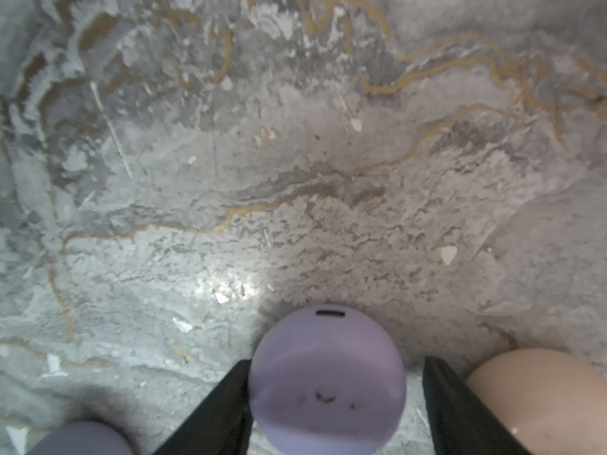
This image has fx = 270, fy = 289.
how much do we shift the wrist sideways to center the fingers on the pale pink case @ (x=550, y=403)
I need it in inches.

2.3 inches right

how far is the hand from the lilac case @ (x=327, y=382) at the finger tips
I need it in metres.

About 0.024 metres

